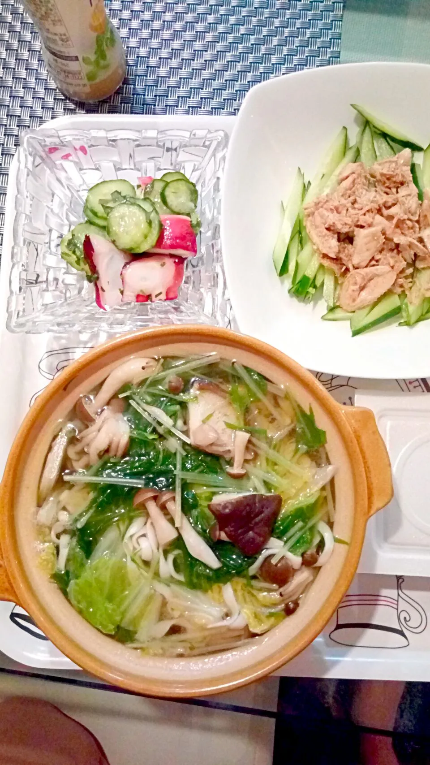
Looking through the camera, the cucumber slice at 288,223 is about 486 mm away.
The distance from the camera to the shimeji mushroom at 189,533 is 408 mm.
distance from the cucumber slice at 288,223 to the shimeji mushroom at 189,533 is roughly 209 mm
